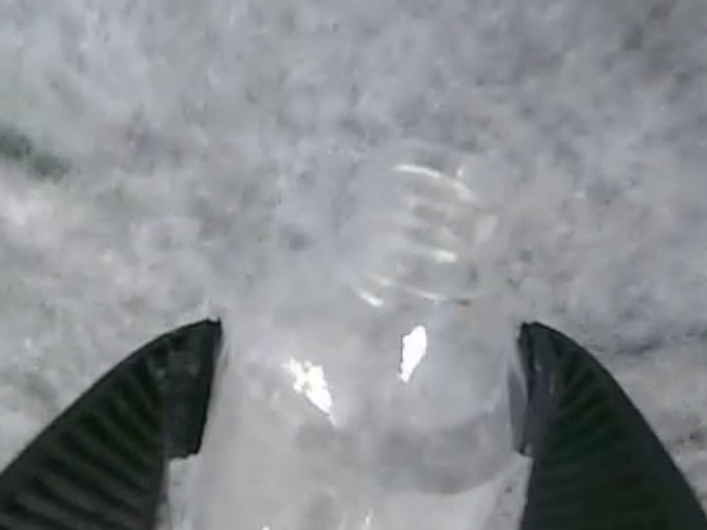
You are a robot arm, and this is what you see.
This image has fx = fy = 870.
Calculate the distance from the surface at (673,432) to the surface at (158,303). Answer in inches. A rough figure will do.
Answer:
4 in
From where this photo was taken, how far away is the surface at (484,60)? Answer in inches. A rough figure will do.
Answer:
6 in
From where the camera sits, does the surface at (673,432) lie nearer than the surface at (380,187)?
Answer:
no
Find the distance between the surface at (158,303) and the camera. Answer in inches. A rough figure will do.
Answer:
7 in
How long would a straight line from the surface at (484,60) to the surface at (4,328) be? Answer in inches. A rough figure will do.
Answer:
5 in
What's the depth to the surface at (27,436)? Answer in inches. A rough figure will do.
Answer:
8 in
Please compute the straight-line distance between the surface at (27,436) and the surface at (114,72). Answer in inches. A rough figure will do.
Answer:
4 in
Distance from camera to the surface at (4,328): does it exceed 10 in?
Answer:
no
